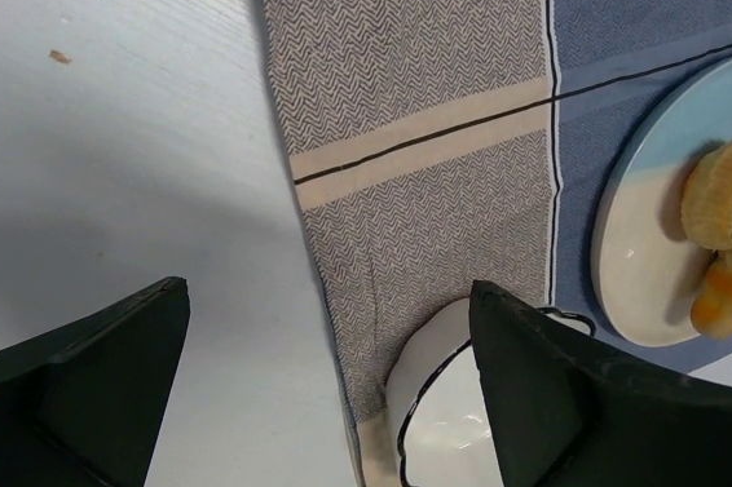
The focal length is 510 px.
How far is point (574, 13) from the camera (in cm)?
25.8
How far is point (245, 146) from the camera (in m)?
0.22
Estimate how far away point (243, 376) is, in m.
0.26
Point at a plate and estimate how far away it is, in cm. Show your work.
Position in the image: (645, 266)
Edges: (624, 336), (721, 62)
Apparent span = √((721 - 624)² + (336 - 62)²) = 291 px
Physical span ≈ 18.5 cm
Distance = focal length · physical span / apparent span = 510 · 18.5 / 291 = 32.4 cm
